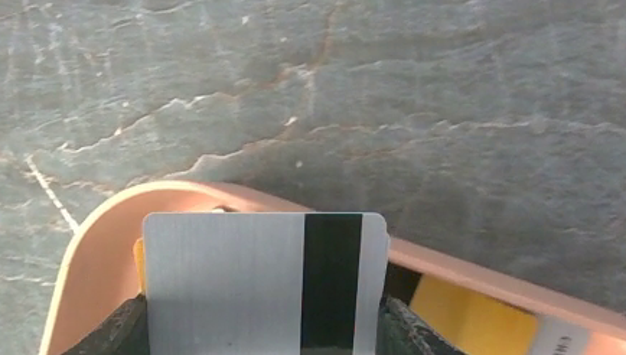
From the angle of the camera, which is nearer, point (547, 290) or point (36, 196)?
point (547, 290)

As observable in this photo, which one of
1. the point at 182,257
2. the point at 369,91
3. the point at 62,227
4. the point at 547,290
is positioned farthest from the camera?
the point at 62,227

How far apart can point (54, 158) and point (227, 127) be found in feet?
0.225

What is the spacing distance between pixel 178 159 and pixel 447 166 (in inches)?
3.57

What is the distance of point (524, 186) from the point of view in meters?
0.194

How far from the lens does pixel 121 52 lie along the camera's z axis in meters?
0.221

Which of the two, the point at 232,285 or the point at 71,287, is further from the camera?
the point at 71,287

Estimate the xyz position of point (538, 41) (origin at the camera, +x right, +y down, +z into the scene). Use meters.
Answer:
(0.066, -0.040, 0.194)

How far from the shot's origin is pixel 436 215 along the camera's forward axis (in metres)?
0.199

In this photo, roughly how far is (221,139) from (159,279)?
0.083 metres

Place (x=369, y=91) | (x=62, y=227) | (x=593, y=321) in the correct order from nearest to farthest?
(x=593, y=321) < (x=369, y=91) < (x=62, y=227)

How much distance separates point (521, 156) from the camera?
19.4 cm

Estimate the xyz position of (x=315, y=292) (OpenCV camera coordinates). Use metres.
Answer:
(0.000, 0.027, 0.143)

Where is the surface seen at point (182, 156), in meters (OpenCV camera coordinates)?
(-0.046, -0.007, 0.216)

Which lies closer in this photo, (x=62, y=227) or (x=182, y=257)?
(x=182, y=257)

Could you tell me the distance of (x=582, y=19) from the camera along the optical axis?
7.54 inches

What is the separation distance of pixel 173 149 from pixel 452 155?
93mm

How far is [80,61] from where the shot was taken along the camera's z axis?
22.5 centimetres

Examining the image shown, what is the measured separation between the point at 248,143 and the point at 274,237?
77mm

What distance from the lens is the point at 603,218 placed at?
189mm

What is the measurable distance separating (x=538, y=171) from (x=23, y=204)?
0.594 feet

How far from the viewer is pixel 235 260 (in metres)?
0.140

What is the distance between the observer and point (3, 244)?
0.231m
